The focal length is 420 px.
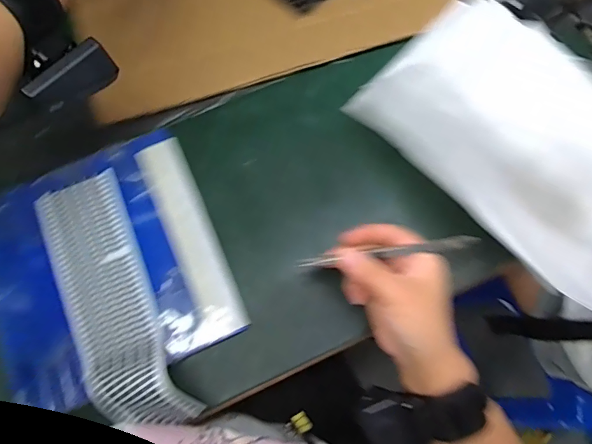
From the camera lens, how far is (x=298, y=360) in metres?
0.374

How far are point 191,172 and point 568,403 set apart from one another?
27.20 inches

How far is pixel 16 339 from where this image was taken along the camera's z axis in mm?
389

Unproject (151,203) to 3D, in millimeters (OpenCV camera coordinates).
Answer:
(-140, -18, 410)

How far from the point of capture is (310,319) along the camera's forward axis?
381 millimetres

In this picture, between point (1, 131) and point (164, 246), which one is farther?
point (164, 246)

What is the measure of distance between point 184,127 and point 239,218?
4.54 inches

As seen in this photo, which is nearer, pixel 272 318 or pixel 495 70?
pixel 272 318

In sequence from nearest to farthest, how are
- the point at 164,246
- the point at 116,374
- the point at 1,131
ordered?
the point at 1,131 → the point at 116,374 → the point at 164,246

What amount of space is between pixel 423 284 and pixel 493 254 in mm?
101

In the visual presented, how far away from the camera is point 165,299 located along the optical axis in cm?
37.6

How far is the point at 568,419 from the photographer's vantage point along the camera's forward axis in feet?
2.279

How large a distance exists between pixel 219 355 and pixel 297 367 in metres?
0.069

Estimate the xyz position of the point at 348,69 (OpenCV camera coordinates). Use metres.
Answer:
(0.054, -0.157, 0.436)

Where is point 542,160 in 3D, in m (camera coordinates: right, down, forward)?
(0.240, -0.060, 0.413)

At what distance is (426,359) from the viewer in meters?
0.319

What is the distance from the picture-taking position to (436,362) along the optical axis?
12.49 inches

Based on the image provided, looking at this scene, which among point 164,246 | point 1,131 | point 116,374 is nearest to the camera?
point 1,131

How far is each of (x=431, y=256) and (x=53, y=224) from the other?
0.350m

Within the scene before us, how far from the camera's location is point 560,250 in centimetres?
35.0

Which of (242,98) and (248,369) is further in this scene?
(242,98)

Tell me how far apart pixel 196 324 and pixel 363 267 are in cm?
15.7

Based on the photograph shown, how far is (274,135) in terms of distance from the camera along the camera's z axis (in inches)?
16.30
